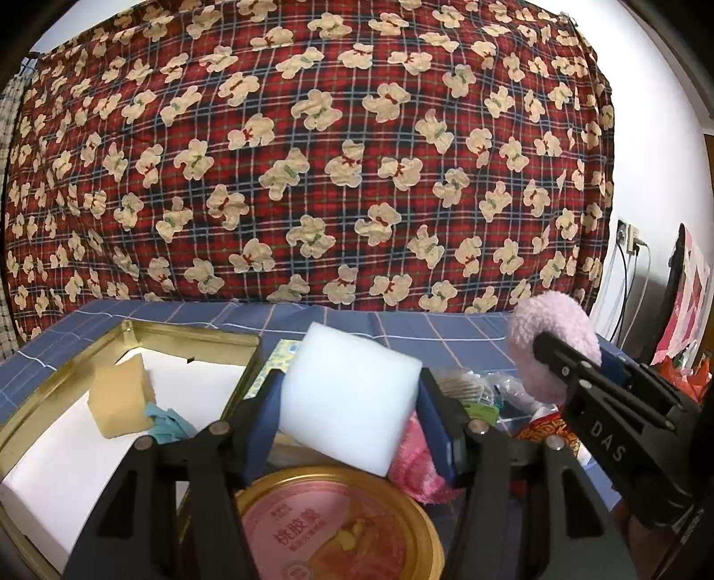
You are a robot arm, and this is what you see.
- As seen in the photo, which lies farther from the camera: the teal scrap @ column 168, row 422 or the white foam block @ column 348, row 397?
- The teal scrap
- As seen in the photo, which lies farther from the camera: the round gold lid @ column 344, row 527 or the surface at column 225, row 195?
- The surface at column 225, row 195
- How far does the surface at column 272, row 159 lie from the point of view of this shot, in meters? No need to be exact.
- 0.36 m
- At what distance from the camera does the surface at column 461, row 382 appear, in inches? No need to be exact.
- 10 in
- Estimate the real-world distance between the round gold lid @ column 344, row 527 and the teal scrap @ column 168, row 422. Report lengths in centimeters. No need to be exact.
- 14 cm
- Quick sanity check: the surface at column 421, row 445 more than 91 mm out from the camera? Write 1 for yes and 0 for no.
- 1
